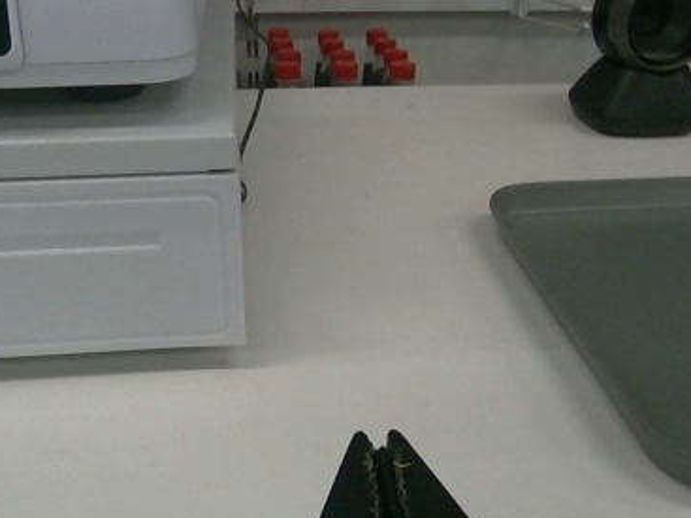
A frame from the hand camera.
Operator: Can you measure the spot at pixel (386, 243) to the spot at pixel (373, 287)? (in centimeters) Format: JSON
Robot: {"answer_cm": 5.2}
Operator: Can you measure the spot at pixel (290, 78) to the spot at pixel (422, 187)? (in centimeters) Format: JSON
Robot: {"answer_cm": 45.0}
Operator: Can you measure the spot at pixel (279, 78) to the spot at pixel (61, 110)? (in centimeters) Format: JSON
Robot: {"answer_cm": 65.6}
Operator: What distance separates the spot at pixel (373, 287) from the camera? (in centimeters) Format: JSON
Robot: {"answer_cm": 41.2}
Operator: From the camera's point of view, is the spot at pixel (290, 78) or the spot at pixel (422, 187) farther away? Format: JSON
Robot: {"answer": "spot at pixel (290, 78)"}
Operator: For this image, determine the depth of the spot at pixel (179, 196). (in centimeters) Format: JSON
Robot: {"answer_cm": 29.3}
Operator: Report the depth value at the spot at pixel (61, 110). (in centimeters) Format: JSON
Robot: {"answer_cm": 30.5}
